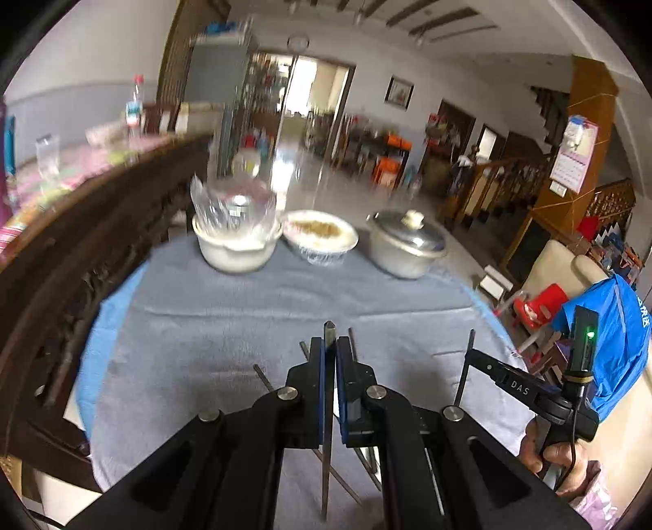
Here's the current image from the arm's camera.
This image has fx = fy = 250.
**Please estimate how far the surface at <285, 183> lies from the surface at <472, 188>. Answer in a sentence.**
The Euclidean distance from the surface at <285, 183> to the surface at <472, 188> measures 2.376 m.

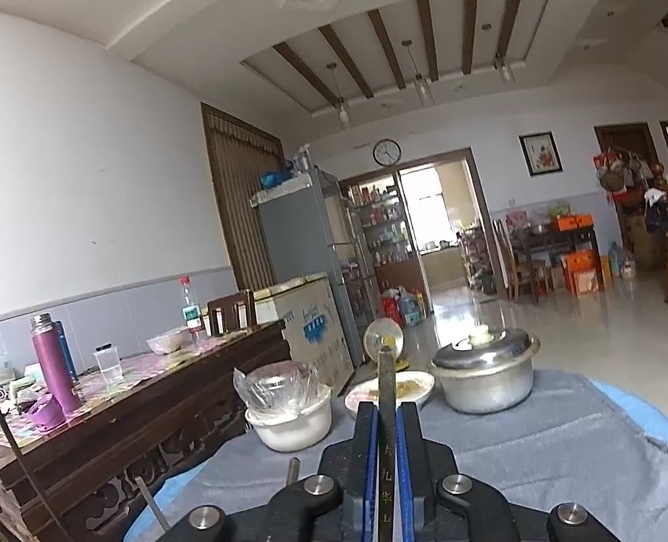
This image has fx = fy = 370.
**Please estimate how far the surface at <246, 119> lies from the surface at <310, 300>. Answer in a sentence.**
The Euclidean distance from the surface at <246, 119> to the surface at <310, 300> measures 2.288 m.

